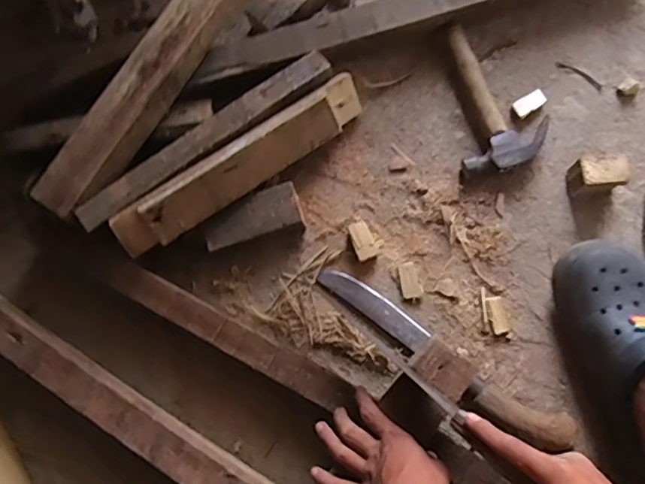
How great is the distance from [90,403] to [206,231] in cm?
24.5

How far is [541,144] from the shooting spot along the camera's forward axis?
714 mm

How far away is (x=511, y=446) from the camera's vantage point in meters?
0.447

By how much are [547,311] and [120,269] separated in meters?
0.540

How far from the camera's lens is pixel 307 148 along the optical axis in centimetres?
72.1

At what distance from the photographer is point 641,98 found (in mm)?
736

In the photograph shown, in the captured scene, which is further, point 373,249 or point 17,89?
point 17,89

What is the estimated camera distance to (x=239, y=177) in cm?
69.0

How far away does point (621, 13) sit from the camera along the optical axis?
0.773 meters

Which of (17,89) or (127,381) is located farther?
(17,89)

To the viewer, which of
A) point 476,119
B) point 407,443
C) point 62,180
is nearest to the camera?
point 407,443

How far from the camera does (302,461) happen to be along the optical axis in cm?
67.4

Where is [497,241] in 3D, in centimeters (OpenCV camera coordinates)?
(22.9, 0.0, 70.8)

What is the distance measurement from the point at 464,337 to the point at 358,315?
5.32 inches

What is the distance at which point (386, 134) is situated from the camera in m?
0.760

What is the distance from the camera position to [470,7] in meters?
0.735

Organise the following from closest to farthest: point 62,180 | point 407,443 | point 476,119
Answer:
point 407,443, point 62,180, point 476,119

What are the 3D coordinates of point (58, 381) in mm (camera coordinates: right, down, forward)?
(-316, 167, 647)

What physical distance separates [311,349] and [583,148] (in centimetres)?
45.2

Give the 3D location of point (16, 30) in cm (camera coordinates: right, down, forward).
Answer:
(-44.0, -30.4, 77.8)

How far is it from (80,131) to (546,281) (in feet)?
2.060

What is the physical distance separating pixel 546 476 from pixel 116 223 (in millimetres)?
527

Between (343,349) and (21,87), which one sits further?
(21,87)
